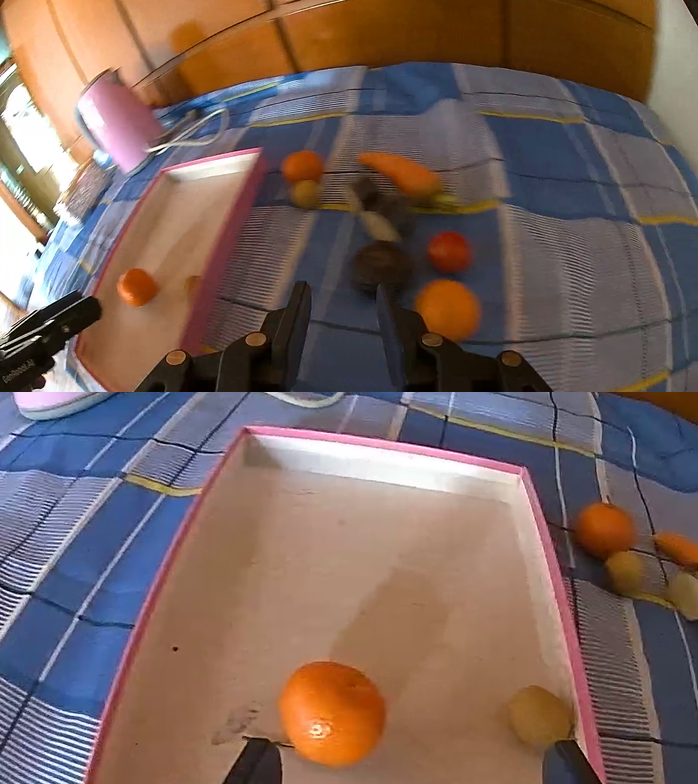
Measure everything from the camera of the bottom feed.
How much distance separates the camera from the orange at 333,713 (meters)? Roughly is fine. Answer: 0.17
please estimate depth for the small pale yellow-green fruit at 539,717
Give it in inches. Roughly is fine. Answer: 8
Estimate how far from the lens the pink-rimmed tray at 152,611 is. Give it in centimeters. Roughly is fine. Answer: 19
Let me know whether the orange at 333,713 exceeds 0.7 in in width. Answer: yes
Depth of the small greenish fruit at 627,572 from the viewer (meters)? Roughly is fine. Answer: 0.28
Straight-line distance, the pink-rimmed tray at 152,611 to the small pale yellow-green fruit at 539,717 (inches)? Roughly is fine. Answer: 7
